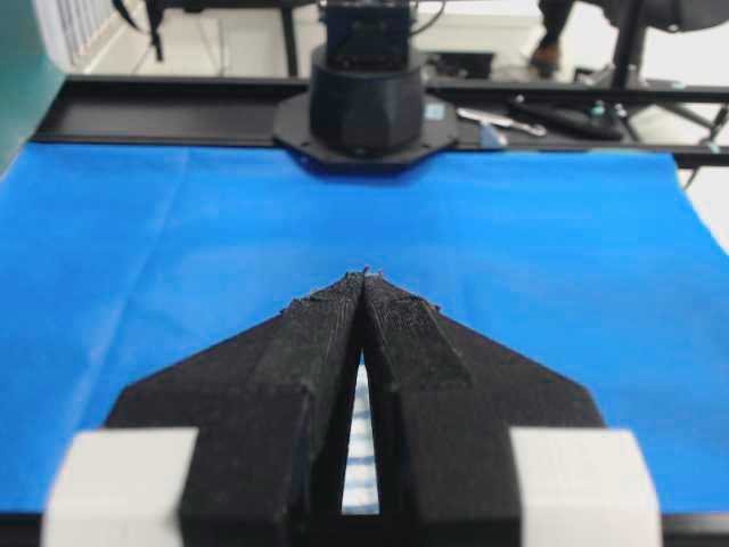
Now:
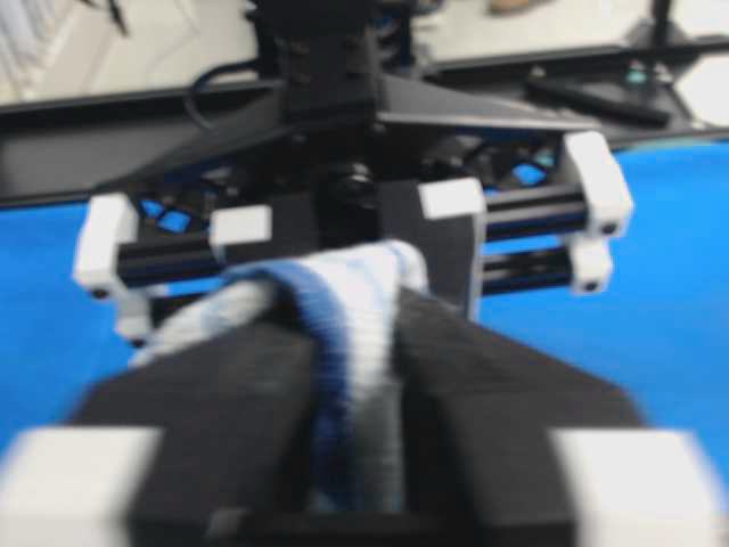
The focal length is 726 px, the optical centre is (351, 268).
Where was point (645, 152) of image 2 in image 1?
[596, 157]
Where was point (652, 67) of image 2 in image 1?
[612, 106]
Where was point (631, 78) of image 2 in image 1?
[595, 110]
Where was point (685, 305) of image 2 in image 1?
[610, 253]
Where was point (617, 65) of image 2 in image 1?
[585, 101]
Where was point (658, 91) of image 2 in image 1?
[615, 121]
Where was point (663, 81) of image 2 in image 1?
[620, 115]
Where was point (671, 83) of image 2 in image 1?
[626, 117]
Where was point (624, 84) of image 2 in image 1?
[589, 114]
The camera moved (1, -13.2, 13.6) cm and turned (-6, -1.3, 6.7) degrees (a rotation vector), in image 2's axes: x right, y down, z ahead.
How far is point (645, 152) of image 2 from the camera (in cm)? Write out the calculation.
Match in image 1: (596, 157)
Lens distortion: small
Without the rotation = (596, 157) rotated by (6, 1.3, -6.7) degrees = (601, 47)
Parallax in y = 47 - 152 = -105 px
Pixels from centre = 47 - 268 = -221 px
Depth = (focal length × move down - pixels from centre × move ahead) / parallax = (726 × (-13.2) - (-221) × 13.6) / (-105) = (-9583.2 - (-3005.6)) / (-105) = -6577.6 / (-105) = 62.6 cm
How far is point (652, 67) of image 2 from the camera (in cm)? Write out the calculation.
Match in image 1: (612, 106)
Lens distortion: small
Without the rotation = (612, 106) rotated by (6, 1.3, -6.7) degrees = (613, -10)
Parallax in y = -10 - 67 = -77 px
Pixels from centre = -10 - 268 = -278 px
Depth = (focal length × move down - pixels from centre × move ahead) / parallax = (726 × (-13.2) - (-278) × 13.6) / (-77) = (-9583.2 - (-3780.8)) / (-77) = -5802.4 / (-77) = 75.4 cm
